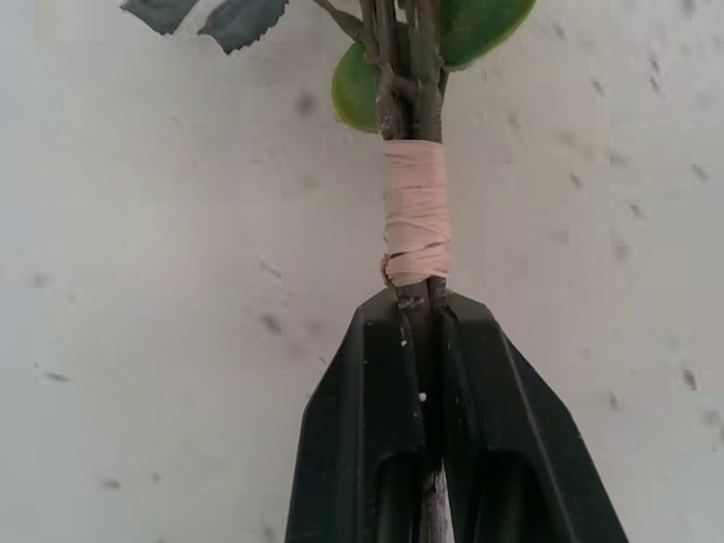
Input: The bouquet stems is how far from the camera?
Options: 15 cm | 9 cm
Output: 9 cm
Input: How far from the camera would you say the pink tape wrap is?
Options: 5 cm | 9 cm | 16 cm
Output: 9 cm
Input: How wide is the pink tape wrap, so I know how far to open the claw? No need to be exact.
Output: 1 cm
